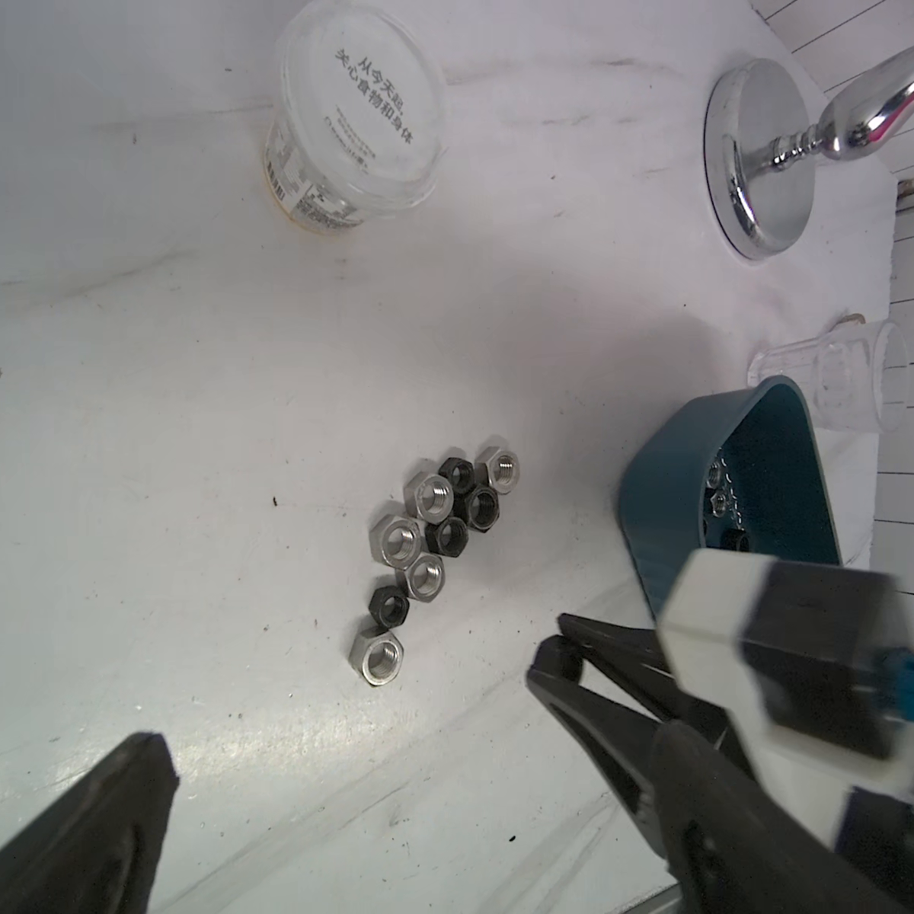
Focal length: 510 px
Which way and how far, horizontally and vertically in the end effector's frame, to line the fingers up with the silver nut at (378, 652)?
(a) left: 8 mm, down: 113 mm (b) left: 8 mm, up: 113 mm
(a)
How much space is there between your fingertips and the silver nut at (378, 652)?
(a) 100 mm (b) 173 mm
(b)
